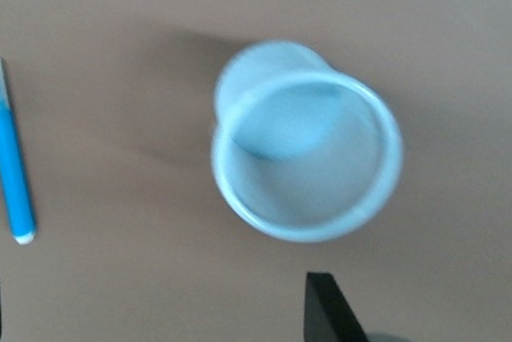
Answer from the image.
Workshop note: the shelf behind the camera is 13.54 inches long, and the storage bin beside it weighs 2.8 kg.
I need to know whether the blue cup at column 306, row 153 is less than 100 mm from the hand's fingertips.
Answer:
no
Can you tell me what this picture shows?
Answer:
A light blue cup-shaped container sits on a plain greyish-brown surface, with a slim blue pen-like object at the left edge.
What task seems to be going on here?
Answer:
The gripper may be about to pick up the cup or put the pen-like object in it, but the photo alone doesn't make it certain.
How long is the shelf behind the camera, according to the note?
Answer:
13.54 inches
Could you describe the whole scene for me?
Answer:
A slightly blurry view looks down on a plain greyish-brown surface with a light blue, open-topped cup near the middle. A bright blue pen-like object with a pale end lies at the left edge. A dark, pointed shape, probably part of the gripper, pokes in from the bottom.
